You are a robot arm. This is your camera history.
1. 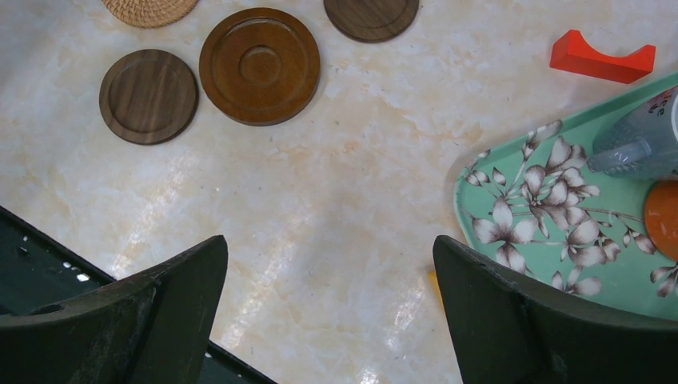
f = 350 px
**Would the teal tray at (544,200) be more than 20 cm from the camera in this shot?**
Yes.

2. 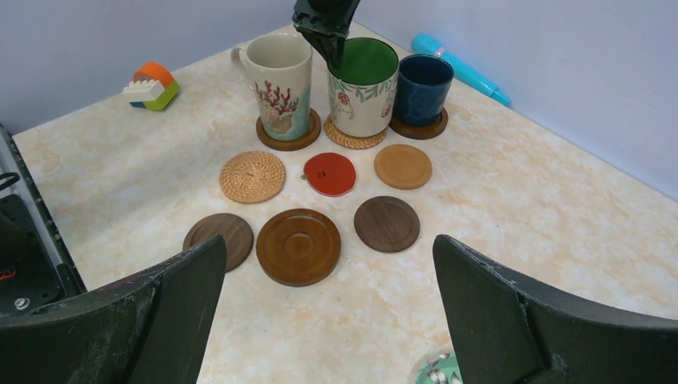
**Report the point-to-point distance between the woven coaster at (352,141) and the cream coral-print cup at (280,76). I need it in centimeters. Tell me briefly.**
Straight line: 16.4 cm.

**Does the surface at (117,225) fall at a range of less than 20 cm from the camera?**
No.

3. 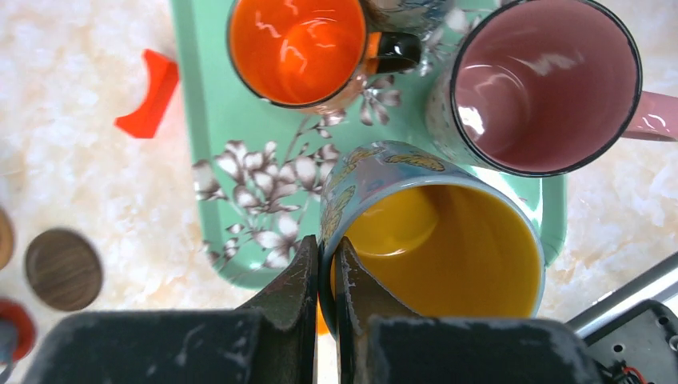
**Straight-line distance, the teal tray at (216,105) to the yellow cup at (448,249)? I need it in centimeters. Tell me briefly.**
Around 24.1 cm.

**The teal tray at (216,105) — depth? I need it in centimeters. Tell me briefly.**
That's 31.4 cm.

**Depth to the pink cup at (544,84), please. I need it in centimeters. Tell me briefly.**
It's 23.1 cm away.

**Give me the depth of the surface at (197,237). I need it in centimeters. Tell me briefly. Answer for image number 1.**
Roughly 30.5 cm.

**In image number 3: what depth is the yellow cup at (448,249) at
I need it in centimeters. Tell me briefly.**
It's about 18.2 cm away.

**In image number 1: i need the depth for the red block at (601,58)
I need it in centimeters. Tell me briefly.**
It's roughly 29.7 cm from the lens.

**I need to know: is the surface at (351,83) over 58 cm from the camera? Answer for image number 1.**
No.

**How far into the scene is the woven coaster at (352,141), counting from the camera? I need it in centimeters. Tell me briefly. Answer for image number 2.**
That's 56.6 cm.

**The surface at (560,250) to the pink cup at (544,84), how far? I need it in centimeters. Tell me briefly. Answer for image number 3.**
Around 13.1 cm.

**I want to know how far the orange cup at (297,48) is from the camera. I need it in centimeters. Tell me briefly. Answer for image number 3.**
Roughly 28.9 cm.

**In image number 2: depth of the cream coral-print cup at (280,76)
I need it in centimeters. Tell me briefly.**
45.5 cm, roughly.

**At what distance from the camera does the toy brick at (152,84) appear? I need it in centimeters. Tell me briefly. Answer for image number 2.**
58.5 cm.

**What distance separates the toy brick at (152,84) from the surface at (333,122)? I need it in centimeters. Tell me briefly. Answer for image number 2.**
Around 31.9 cm.

